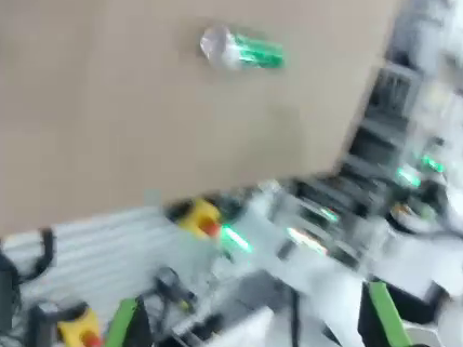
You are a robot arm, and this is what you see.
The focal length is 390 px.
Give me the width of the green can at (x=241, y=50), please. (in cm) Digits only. 4.8
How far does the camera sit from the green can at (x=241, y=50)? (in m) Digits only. 0.480
